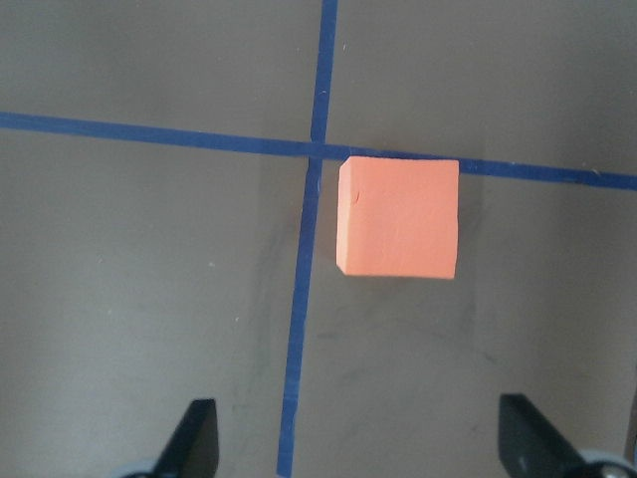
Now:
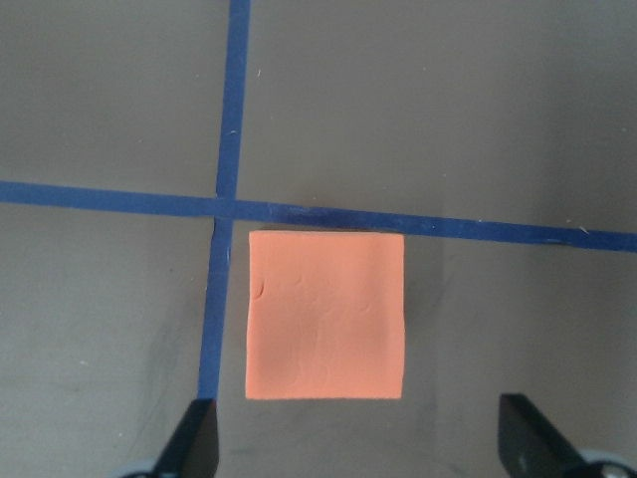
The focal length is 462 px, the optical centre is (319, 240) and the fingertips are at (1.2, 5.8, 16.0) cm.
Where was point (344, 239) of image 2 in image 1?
[417, 163]
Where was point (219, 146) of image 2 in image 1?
[313, 103]
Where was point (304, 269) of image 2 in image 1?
[387, 183]
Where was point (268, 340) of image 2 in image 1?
[361, 233]
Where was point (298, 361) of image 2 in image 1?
[382, 249]
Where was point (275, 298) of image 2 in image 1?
[366, 203]
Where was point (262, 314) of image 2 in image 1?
[357, 214]
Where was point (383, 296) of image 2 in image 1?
[443, 205]
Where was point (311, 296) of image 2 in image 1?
[392, 203]
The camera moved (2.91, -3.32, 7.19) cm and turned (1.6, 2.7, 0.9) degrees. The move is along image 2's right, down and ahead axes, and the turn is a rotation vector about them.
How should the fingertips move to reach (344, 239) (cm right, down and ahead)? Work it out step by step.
Match in image 1: (417, 163)
Lens distortion: small
Without the rotation = (417, 163) rotated by (-1.6, -2.7, -0.9) degrees = (393, 175)
Parallax in y = 175 − 239 = -64 px
Pixels from centre = 175 − 240 = -65 px
Depth = (focal length × move down − pixels from centre × move ahead) / parallax = (462 × (-3.32) − (-65) × 7.19) / (-64) = (-1533.84 − (-467.35)) / (-64) = -1066.49 / (-64) = 16.7 cm
Right of the camera = (x − centre x) × depth / focal length = (344 − 319) × 16.7 / 462 = 0.9 cm
Down from the camera = (y − centre y) × depth / focal length = (239 − 240) × 16.7 / 462 = 0.0 cm
From the fingertips = (right, down, depth) − fingertips = (0.9, 0.0, 16.7) − (1.2, 5.8, 16.0) = (-0.3, -5.8, 0.7) cm
Between the fingers? no
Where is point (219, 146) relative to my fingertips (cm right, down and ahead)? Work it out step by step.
Match in image 1: (313, 103)
Lens distortion: small
Without the rotation = (313, 103) rotated by (-1.6, -2.7, -0.9) degrees = (289, 117)
Parallax in x = 289 − 219 = 70 px
Pixels from centre = 289 − 319 = -30 px
Depth = (focal length × move right − pixels from centre × move ahead) / parallax = (462 × 2.91 − (-30) × 7.19) / 70 = (1344.42 − (-215.7)) / 70 = 1560.12 / 70 = 22.3 cm
Right of the camera = (x − centre x) × depth / focal length = (219 − 319) × 22.3 / 462 = -4.8 cm
Down from the camera = (y − centre y) × depth / focal length = (146 − 240) × 22.3 / 462 = -4.5 cm
From the fingertips = (right, down, depth) − fingertips = (-4.8, -4.5, 22.3) − (1.2, 5.8, 16.0) = (-6.0, -10.3, 6.3) cm
Between the fingers? no
